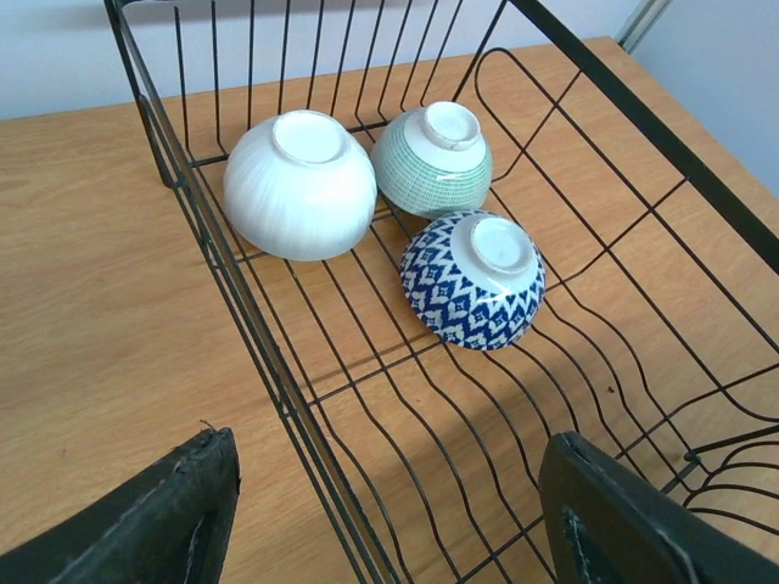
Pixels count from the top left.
Could you tell me the width of the glossy white bowl @ (x=298, y=175)?
Answer:
10.9 cm
What's the distance to the glossy white bowl @ (x=298, y=175) from the camera position?
Answer:
31.8 cm
